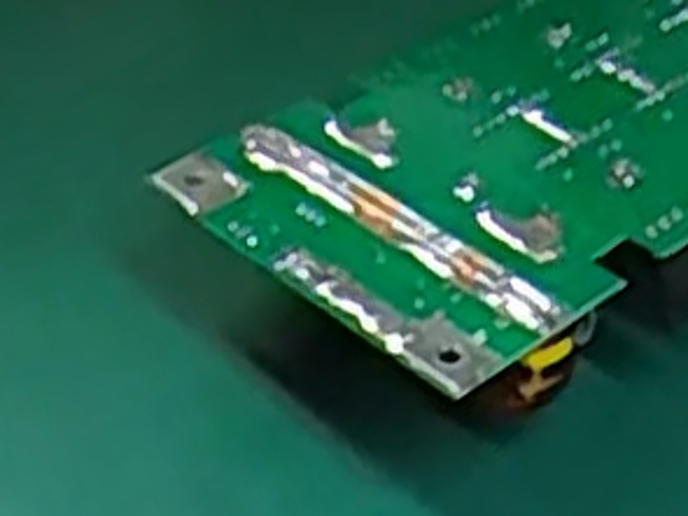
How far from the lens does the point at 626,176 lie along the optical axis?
0.46m

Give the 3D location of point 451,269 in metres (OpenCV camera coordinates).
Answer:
(0.029, 0.003, 0.428)

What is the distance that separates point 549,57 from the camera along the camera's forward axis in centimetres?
51.2

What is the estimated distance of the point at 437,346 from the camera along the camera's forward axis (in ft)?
1.33

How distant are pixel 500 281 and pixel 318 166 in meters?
0.07

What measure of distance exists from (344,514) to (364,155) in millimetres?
112

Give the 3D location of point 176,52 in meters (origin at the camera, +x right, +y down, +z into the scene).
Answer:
(-0.097, -0.118, 0.889)

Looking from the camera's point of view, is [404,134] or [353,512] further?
[404,134]

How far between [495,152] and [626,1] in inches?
4.13

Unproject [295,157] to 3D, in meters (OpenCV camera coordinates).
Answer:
(-0.015, -0.031, 0.472)

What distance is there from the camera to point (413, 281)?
42.5 centimetres

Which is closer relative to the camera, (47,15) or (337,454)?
(337,454)

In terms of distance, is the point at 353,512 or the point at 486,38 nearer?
the point at 353,512

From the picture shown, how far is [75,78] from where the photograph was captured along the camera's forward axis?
0.85m

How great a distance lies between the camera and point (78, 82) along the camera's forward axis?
0.86 m

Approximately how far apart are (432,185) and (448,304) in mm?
58

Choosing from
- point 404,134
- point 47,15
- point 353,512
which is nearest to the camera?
point 353,512

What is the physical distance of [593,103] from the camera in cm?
49.2

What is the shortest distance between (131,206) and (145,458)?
0.08 meters

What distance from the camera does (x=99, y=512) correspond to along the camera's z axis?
17.19 inches

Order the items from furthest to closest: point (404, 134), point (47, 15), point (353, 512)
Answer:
1. point (47, 15)
2. point (404, 134)
3. point (353, 512)

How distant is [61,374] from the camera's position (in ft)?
1.53

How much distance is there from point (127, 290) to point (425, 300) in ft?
0.34
